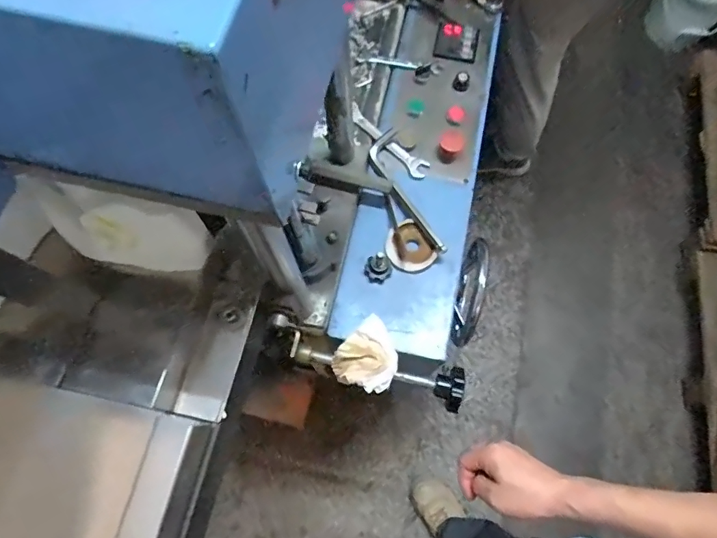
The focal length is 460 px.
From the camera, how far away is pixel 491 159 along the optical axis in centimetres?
139.5

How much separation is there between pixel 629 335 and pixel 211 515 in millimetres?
1281

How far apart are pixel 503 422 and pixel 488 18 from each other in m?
1.014

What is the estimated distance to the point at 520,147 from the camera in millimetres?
1302

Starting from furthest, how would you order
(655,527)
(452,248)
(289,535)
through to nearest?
(289,535), (452,248), (655,527)

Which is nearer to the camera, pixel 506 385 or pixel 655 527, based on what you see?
pixel 655 527

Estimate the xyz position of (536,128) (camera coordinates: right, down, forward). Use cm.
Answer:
(48.5, -38.3, 123.4)

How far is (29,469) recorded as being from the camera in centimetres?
204.9

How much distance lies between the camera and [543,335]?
1372 millimetres

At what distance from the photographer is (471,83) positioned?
0.729 meters

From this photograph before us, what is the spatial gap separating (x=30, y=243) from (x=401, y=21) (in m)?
0.648

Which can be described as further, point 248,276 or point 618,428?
point 618,428

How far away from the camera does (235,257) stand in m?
0.469

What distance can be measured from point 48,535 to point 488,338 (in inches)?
77.45

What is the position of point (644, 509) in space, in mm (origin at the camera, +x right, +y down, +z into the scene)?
(262, 221, 411)

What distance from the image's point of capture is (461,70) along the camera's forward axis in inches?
28.72

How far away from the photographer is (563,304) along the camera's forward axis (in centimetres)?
136.0

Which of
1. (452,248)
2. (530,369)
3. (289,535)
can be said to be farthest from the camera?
(530,369)

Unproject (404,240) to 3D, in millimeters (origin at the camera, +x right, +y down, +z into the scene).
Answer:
(66, -40, 654)

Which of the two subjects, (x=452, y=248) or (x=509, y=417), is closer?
(x=452, y=248)

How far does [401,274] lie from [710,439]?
124.6 cm

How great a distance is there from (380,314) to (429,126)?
12.07 inches

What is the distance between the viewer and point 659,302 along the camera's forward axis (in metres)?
1.267
